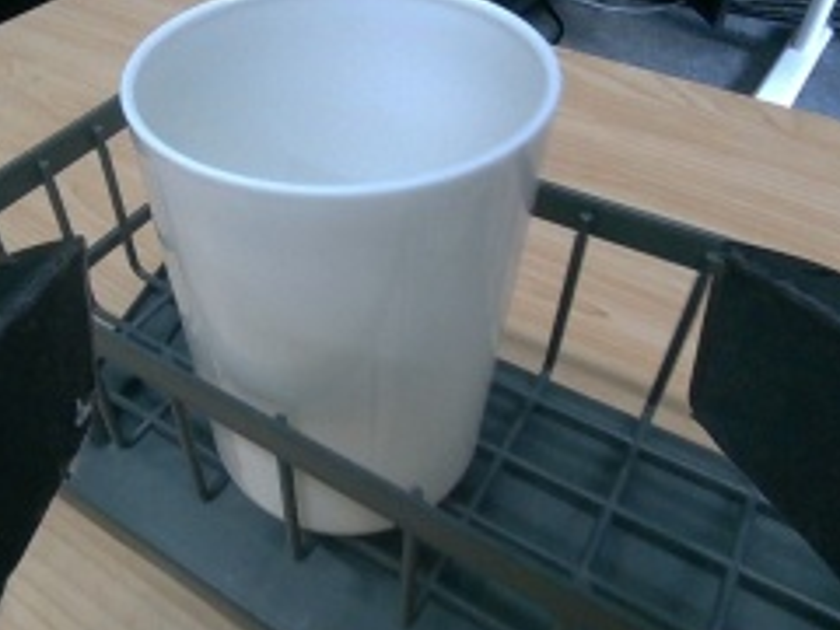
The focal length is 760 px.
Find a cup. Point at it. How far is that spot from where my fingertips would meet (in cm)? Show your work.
Where the fingertips would meet: at (377, 292), depth ≈ 11.2 cm
Cup: at (341, 99), depth ≈ 16.9 cm
Ahead = object depth - fingertip depth = 16.9 - 11.2 = 5.7 cm
Right of the fingertips ≈ -0.3 cm
Down from the fingertips ≈ -3.9 cm
Distance = √(ahead² + right² + down²) = √(5.7² + (-0.3)² + (-3.9)²) = 6.9 cm
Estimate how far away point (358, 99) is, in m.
0.169
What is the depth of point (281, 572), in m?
0.197
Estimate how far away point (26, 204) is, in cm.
35.0
